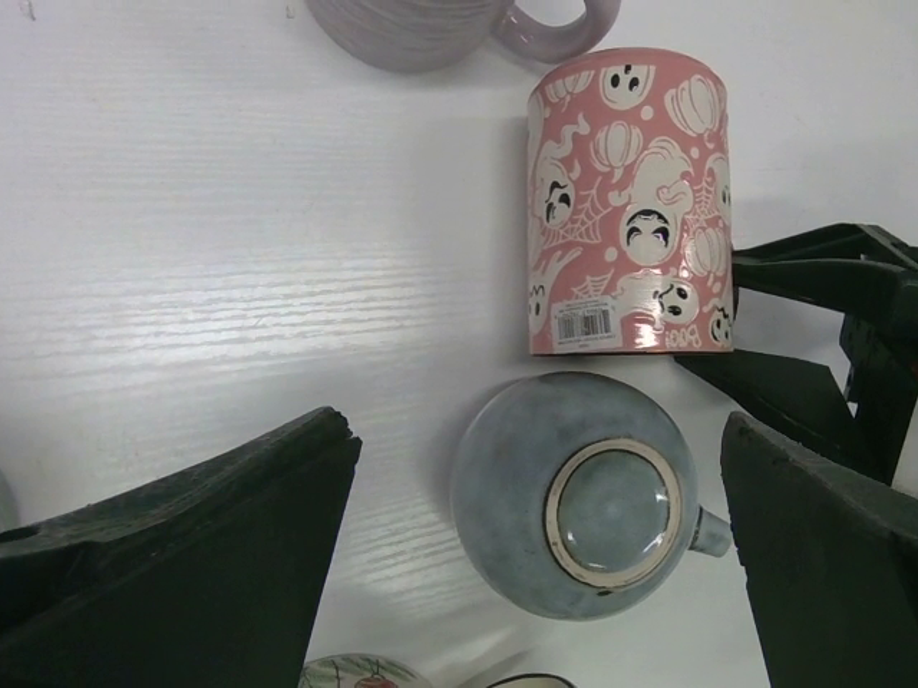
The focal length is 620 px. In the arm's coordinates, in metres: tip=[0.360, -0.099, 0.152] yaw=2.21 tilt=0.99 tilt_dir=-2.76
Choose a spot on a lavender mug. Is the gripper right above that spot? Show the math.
Lavender mug: at (403, 35)
Spot straight below the gripper: (434, 402)
Offset right in the picture ≈ -0.021 m
Offset up in the picture ≈ 0.144 m
Picture right, in the arm's axes = (cos(yaw), sin(yaw)) = (cos(2.21), sin(2.21)) = (-0.597, 0.803)
Picture up, in the arm's axes = (-sin(yaw), cos(yaw)) = (-0.803, -0.597)
Move = offset right × picture right + offset up × picture up = -0.021 × (-0.597, 0.803) + 0.144 × (-0.803, -0.597) = (-0.103, -0.103) m
Target = tip + move = (0.360, -0.099) + (-0.103, -0.103) = (0.257, -0.202) m
Length of the move = √((-0.103)² + (-0.103)²) = 0.146 m
Lined up (within 0.02 m)? 0.146 ≥ 0.02, so no
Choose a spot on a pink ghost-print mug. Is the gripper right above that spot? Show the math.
Pink ghost-print mug: at (627, 108)
Spot straight below the gripper: (434, 402)
Offset right in the picture ≈ 0.056 m
Offset up in the picture ≈ 0.110 m
Picture right, in the arm's axes = (cos(yaw), sin(yaw)) = (cos(2.21), sin(2.21)) = (-0.597, 0.803)
Picture up, in the arm's axes = (-sin(yaw), cos(yaw)) = (-0.803, -0.597)
Move = offset right × picture right + offset up × picture up = 0.056 × (-0.597, 0.803) + 0.110 × (-0.803, -0.597) = (-0.122, -0.021) m
Target = tip + move = (0.360, -0.099) + (-0.122, -0.021) = (0.238, -0.120) m
Length of the move = √((-0.122)² + (-0.021)²) = 0.124 m
Lined up (within 0.02 m)? 0.124 ≥ 0.02, so no
